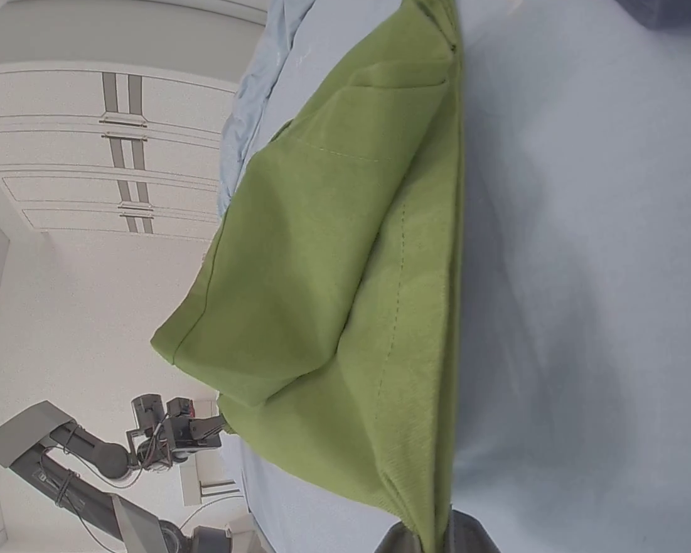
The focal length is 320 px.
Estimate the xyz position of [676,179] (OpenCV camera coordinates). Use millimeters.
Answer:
(68, -26, 48)

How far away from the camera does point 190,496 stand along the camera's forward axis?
2711 millimetres

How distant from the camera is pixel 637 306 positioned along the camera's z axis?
52 mm

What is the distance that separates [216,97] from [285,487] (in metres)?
1.607

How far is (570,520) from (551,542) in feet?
0.033

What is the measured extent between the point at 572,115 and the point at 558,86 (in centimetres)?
1.3

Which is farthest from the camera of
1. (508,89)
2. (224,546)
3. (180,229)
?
(180,229)

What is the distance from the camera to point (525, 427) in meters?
0.072

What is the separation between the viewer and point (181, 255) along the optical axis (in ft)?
8.791

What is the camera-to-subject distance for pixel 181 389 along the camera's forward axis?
304.4cm

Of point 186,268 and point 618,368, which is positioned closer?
point 618,368

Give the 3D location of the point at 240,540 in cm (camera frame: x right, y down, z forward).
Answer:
(-19.6, 40.6, 41.8)

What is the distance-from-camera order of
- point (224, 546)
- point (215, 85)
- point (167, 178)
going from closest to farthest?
point (224, 546) → point (215, 85) → point (167, 178)

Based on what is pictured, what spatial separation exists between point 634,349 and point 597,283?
1.8 centimetres

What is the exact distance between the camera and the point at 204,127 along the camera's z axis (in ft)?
5.162

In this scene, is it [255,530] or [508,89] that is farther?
[255,530]

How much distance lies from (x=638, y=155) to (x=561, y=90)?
0.035 m

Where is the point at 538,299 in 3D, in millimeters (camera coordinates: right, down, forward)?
(51, 4, 77)

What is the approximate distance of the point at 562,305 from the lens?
0.070 metres

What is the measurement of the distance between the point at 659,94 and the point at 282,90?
0.627 metres

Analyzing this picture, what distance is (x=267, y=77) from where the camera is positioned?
0.742 metres

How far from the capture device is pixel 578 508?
52mm

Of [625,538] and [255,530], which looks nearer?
[625,538]
